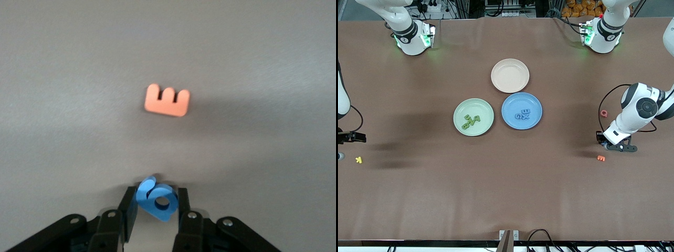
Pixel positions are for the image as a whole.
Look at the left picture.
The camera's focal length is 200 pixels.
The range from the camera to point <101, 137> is 16.4cm.
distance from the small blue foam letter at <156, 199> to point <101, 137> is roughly 6.7cm
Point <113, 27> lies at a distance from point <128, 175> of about 11.8cm.
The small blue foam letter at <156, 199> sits 16.6cm from the camera.
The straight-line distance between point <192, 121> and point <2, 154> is 15.8cm.
